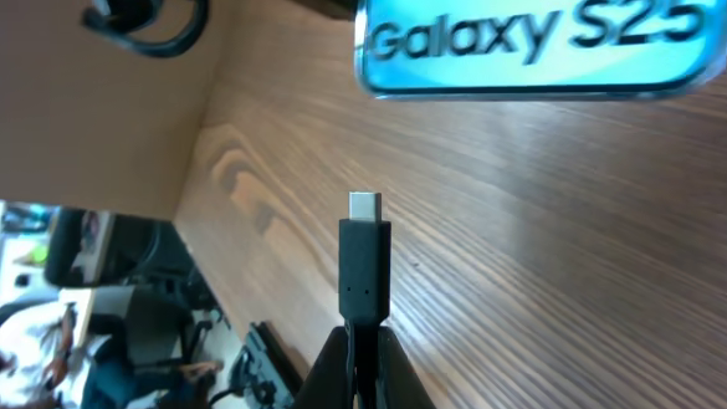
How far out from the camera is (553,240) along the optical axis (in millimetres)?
256

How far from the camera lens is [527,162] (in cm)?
27.4

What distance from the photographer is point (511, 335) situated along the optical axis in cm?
26.8

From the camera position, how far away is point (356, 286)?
0.313ft

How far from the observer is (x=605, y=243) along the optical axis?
234 millimetres

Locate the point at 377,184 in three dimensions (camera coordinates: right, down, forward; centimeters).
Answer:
(1.3, -1.9, 37.8)

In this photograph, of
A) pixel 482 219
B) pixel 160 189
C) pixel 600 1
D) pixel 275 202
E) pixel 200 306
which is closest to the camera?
pixel 600 1

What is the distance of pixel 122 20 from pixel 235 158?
1.557ft

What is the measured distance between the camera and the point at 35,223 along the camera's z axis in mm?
1718

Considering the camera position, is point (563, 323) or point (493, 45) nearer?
point (493, 45)

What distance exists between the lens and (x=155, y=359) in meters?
2.339

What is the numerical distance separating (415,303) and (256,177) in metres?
0.316

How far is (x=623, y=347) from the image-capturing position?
0.221m

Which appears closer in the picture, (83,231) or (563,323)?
(563,323)

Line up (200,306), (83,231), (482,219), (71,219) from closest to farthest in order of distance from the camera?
(482,219) < (71,219) < (83,231) < (200,306)

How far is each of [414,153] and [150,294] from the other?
94.70 inches

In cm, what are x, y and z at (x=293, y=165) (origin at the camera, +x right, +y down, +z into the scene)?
(-8.4, -4.7, 48.7)

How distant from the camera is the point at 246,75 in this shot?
0.617m

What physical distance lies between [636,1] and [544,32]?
0.015 meters

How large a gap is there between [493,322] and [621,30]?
0.242 meters

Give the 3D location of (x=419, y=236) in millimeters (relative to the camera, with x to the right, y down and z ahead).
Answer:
(46, 27, 334)

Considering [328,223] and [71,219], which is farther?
[71,219]

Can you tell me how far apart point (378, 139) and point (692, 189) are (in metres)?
0.244
